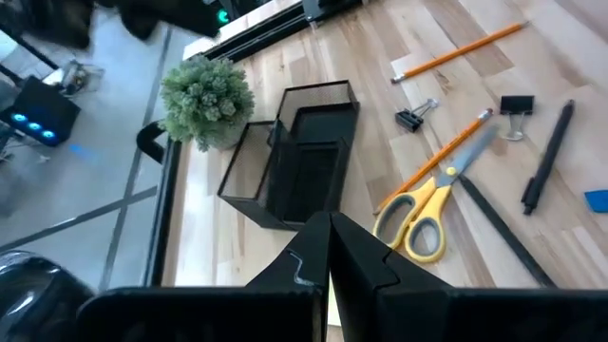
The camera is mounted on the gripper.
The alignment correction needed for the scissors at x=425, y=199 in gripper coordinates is 11.9 centimeters to the right and 8.6 centimeters down.
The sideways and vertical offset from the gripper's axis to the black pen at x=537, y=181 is 21.7 centimeters to the right and 5.5 centimeters down.
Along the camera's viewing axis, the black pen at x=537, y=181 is 30.0 centimeters out.
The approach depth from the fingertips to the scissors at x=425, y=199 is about 21.1 centimeters.
